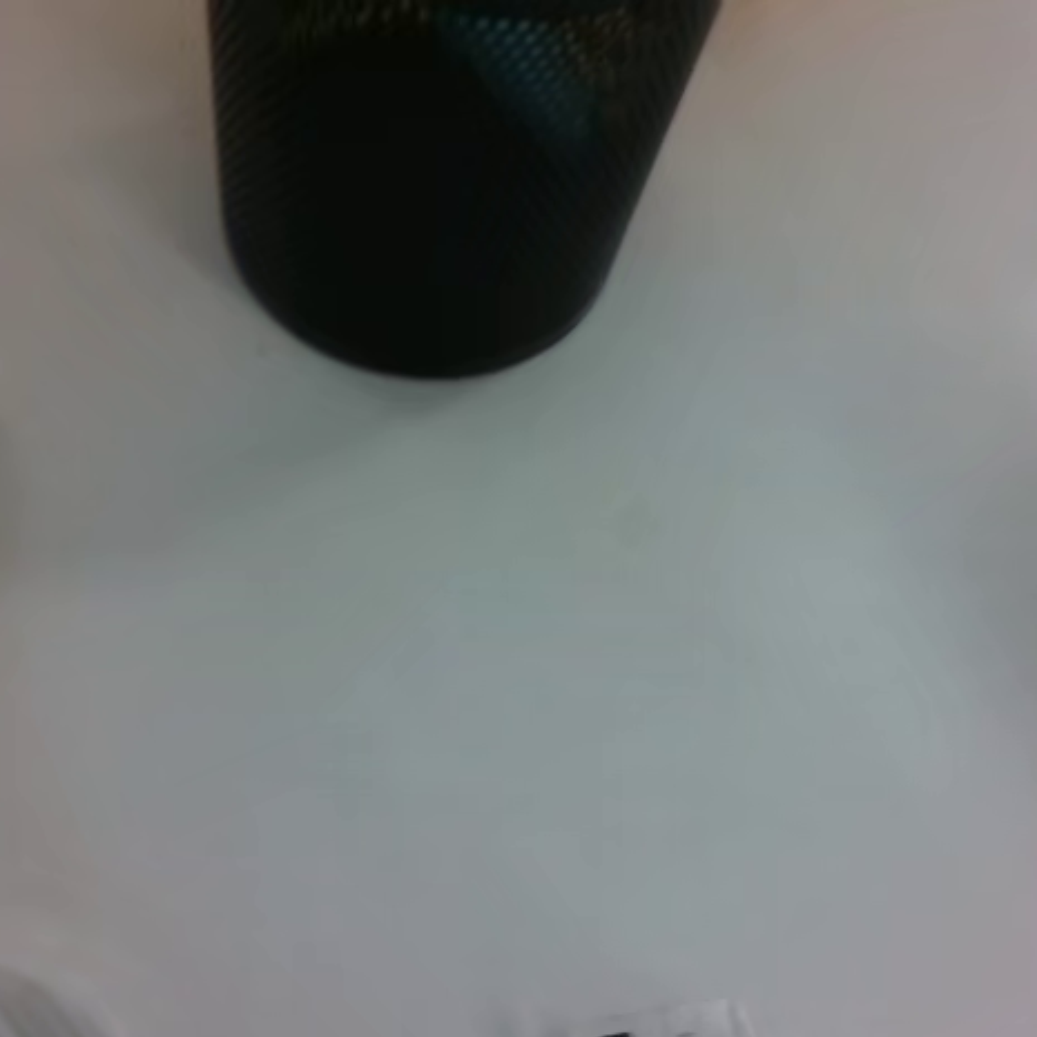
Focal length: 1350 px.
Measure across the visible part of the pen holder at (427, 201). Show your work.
Actual size ≈ 7.4 cm
Edge pixels: (219, 189), (643, 189)
Apparent size = 643 − 219 = 424 px
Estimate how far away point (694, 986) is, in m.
0.222
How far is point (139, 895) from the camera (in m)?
0.218
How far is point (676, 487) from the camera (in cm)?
25.6
